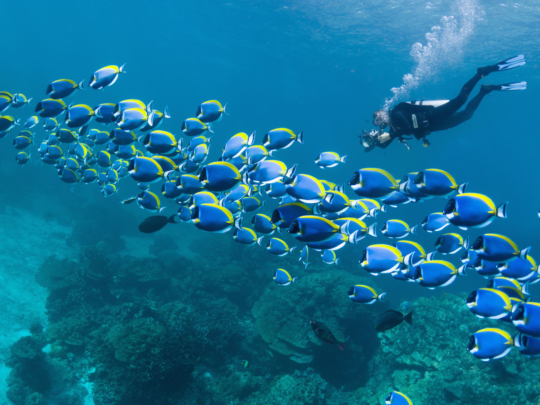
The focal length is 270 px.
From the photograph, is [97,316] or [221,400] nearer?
[221,400]

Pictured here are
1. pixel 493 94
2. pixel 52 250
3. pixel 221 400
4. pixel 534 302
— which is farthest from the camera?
pixel 493 94

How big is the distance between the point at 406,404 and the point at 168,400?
5.01m

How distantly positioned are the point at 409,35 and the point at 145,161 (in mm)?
28262

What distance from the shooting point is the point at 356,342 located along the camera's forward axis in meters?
8.55

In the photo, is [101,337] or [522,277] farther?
[101,337]

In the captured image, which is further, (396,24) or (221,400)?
(396,24)

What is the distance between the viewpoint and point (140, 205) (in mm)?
4648

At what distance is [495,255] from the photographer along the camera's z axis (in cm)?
278

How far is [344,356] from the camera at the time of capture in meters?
8.02

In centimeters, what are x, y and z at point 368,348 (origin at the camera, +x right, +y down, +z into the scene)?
(327, 485, 908)

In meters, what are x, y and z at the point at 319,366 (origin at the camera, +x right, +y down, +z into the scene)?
(1.48, 4.86, 8.09)

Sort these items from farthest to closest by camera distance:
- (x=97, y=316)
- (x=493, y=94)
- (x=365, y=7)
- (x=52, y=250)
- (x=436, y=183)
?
(x=493, y=94) > (x=365, y=7) > (x=52, y=250) > (x=97, y=316) > (x=436, y=183)

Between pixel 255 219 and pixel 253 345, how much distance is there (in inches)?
263

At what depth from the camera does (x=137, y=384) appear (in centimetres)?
577

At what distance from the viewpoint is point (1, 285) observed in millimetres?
9203

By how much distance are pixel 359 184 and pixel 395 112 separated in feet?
13.6

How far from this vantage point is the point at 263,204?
16.1 feet

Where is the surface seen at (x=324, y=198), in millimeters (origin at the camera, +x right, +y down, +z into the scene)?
(638, -44, 3205)

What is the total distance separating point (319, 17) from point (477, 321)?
27245mm

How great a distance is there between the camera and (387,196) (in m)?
3.39

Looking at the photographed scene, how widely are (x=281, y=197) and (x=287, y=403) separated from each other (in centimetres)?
463

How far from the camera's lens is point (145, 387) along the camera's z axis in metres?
5.89
